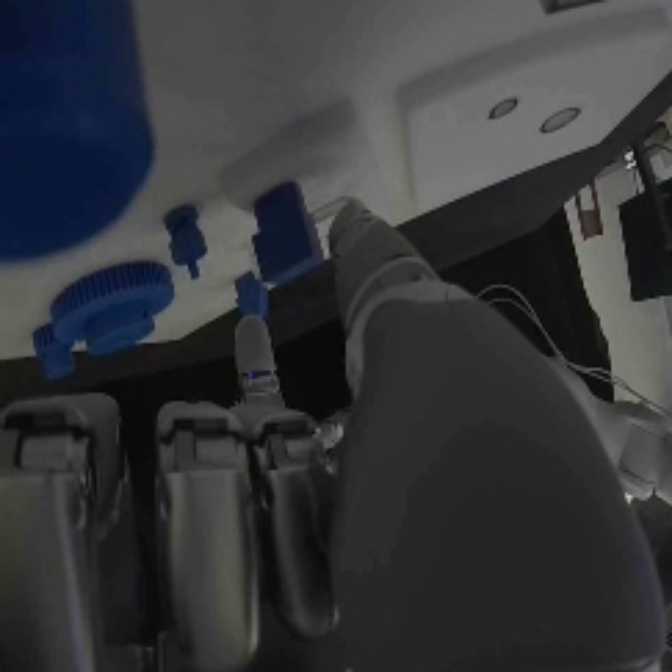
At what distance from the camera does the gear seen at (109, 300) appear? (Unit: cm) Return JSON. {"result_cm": 14.1}
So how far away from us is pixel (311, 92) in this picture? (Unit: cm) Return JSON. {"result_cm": 10.0}
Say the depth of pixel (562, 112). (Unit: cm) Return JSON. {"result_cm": 14.4}
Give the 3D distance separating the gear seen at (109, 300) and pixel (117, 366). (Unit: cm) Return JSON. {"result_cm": 22.1}
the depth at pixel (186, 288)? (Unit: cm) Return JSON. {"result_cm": 21.4}
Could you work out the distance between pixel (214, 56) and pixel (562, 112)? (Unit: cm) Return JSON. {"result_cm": 15.4}
